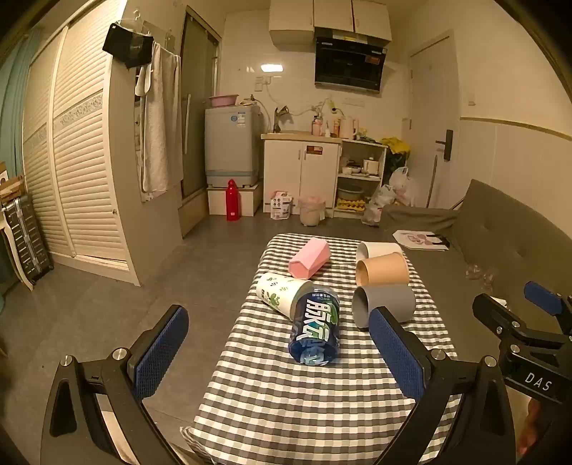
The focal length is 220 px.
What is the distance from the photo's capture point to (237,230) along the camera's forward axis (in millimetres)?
1863

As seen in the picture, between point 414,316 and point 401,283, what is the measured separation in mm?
72

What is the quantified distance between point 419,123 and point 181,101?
2.183 m

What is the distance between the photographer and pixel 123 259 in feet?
3.596

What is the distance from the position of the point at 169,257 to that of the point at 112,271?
17.36 inches

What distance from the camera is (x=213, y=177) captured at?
2016mm

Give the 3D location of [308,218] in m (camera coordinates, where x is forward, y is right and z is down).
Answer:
(1.929, 0.276, -0.232)

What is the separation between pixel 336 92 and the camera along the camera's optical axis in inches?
75.34

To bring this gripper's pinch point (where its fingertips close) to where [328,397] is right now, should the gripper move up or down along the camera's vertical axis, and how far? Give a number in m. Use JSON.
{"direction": "down", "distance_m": 0.162}

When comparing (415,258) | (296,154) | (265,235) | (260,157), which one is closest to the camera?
(415,258)

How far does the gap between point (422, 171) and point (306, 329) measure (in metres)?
2.100

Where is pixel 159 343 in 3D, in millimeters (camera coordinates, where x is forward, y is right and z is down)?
(76, -50, 41)

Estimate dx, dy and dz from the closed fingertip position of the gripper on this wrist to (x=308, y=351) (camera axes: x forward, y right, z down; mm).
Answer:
(138, 41, 108)

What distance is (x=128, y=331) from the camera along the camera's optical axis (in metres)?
0.835

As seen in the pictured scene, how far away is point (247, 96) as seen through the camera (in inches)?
80.22

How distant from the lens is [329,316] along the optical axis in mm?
281

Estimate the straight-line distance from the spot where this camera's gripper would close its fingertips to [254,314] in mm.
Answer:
252

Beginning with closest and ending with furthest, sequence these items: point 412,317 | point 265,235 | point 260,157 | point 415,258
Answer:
point 412,317, point 415,258, point 265,235, point 260,157

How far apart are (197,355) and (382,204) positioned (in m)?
1.987

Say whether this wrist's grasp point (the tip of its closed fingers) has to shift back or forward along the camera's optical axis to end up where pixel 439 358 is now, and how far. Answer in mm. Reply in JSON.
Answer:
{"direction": "back", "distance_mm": 72}

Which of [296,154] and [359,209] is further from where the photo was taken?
[359,209]

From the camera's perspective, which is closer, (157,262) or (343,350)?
(343,350)

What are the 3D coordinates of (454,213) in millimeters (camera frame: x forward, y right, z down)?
(1078, 1147, -205)

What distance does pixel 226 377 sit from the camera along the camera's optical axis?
253 millimetres

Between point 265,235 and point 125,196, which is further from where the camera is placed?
point 265,235

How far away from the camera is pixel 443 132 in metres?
1.240

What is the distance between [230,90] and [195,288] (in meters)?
2.172
